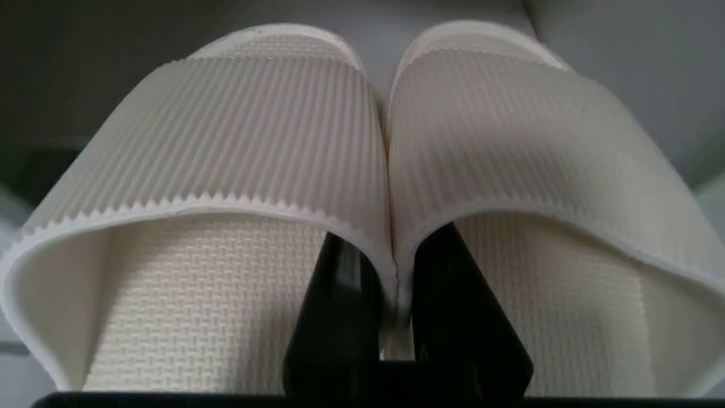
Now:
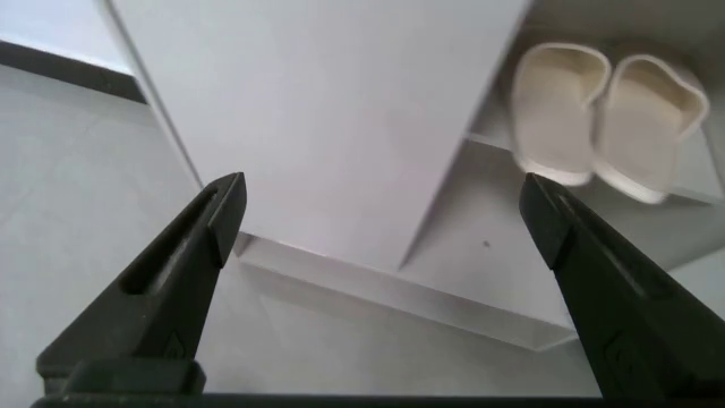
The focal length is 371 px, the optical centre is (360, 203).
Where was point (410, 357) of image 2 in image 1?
out of view
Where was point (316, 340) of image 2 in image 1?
out of view
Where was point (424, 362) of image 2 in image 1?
out of view
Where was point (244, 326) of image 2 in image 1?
out of view
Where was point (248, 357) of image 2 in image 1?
out of view
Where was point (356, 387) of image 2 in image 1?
out of view
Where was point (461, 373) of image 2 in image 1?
out of view
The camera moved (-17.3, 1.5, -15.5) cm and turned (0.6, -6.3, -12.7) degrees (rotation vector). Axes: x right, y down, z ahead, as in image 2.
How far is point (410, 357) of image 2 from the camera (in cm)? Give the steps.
Same point in image 1: out of view, so can't triangulate
Depth by eye ~ 57.1 cm
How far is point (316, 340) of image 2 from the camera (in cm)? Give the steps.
Same point in image 1: out of view, so can't triangulate
Depth by eye ~ 57.9 cm
